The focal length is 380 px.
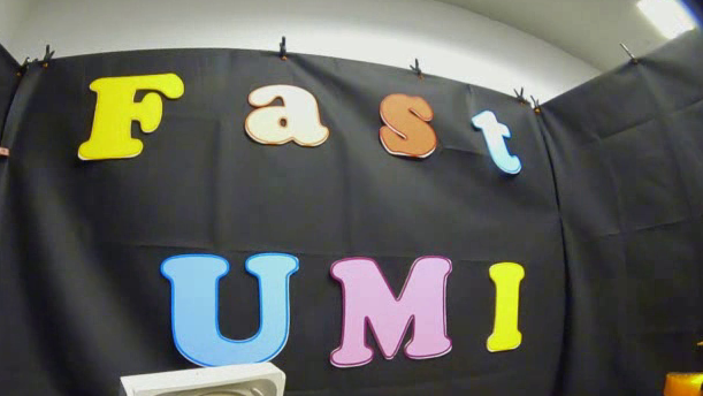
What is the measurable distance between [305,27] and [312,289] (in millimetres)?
1052

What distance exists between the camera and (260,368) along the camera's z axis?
426mm

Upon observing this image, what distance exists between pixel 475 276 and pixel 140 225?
91.6 cm

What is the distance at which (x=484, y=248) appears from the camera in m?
1.05

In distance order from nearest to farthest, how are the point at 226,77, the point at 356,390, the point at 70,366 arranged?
the point at 70,366, the point at 356,390, the point at 226,77

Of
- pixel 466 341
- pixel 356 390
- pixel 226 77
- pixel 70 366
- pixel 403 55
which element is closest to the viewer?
pixel 70 366

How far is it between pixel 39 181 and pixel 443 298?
1.14 meters

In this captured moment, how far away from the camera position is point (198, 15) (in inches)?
46.69

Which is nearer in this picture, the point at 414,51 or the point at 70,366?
the point at 70,366

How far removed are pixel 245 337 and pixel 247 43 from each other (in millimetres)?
1069

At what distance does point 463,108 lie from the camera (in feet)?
4.07

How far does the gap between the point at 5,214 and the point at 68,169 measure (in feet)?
0.74

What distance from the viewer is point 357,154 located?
3.456ft

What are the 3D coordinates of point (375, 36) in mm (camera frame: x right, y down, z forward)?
(147, -701, 1314)

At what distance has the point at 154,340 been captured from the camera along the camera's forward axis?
0.70 metres

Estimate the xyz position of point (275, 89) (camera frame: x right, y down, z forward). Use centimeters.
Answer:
(-20.7, -38.1, 107.6)

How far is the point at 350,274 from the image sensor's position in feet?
3.00

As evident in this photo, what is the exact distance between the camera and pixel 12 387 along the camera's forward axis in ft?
1.53

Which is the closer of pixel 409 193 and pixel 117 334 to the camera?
pixel 117 334

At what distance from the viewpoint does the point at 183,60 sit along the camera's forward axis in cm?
104.3

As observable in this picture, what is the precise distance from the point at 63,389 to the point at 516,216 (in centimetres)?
139.8

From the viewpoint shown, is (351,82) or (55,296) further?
(351,82)

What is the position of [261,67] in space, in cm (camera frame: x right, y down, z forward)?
(-25.2, -48.5, 110.8)
